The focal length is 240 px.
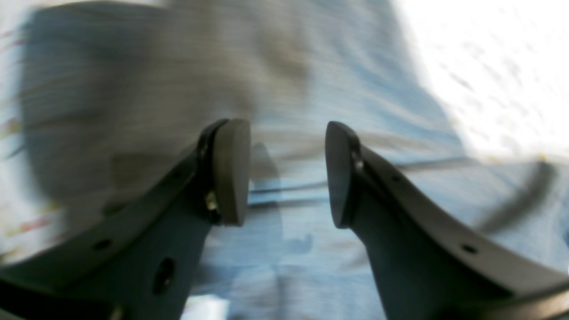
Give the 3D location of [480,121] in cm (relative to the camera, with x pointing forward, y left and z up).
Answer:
(23.9, -19.4, 3.8)

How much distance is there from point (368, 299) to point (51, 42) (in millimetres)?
337

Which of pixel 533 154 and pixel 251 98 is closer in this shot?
pixel 251 98

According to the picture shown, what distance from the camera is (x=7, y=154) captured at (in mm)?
174

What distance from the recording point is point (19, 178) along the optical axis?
17.6cm

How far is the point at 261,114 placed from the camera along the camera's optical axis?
20.3 centimetres

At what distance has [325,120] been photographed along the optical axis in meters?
0.212

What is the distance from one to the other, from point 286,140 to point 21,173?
7.85 inches

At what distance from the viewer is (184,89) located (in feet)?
0.630

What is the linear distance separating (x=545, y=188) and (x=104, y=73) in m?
0.433

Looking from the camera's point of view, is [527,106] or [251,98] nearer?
[251,98]

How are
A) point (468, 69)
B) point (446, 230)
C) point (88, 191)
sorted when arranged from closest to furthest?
1. point (446, 230)
2. point (88, 191)
3. point (468, 69)

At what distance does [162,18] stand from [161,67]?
0.124 ft

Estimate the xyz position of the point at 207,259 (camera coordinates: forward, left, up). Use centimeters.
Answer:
(20.1, 6.4, -8.2)

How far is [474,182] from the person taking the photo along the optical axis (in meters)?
0.241

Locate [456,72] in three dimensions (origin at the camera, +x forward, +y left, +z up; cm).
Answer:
(23.2, -16.5, 8.4)

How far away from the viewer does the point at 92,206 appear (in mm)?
170

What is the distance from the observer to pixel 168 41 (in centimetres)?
18.9

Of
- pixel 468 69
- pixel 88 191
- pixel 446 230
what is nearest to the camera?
pixel 446 230

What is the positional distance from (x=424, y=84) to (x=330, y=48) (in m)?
0.096

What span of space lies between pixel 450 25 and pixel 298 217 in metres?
0.230

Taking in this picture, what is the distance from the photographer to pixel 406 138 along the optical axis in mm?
226

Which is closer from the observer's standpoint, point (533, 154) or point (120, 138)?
point (120, 138)
